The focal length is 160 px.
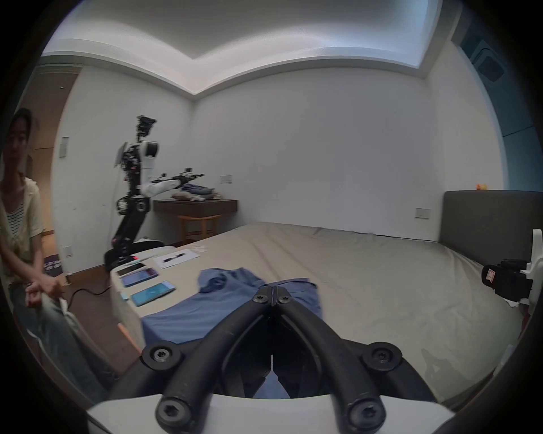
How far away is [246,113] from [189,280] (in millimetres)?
1899

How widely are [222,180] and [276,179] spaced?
71.8 cm

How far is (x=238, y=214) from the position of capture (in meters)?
1.892

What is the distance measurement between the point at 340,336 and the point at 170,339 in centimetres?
41.2

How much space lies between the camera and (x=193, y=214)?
4.527 feet

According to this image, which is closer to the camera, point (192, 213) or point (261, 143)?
point (192, 213)

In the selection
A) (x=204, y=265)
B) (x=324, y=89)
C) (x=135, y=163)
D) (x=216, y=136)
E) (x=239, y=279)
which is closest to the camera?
(x=239, y=279)

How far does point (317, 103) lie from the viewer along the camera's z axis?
1376 mm

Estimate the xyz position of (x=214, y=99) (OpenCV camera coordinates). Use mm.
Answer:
(-831, -1728, 1844)

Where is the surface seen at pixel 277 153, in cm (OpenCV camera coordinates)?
(6.2, -68.6, 161.6)

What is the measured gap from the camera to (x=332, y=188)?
4.774 ft

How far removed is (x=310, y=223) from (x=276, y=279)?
1.055 metres

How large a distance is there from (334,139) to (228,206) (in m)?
1.318

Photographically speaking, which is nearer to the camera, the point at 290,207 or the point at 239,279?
the point at 239,279

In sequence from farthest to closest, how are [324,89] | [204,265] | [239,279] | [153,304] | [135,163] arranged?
[324,89]
[135,163]
[204,265]
[239,279]
[153,304]

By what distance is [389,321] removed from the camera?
31.5 centimetres

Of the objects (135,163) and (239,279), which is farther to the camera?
(135,163)

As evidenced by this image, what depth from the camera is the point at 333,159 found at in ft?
4.639

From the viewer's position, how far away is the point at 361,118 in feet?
4.062

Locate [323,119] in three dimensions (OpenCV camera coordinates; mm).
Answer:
(529, -999, 1384)

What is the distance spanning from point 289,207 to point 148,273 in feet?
4.468

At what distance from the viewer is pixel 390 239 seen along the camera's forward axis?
1.147m

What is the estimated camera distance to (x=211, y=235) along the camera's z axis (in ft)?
5.742
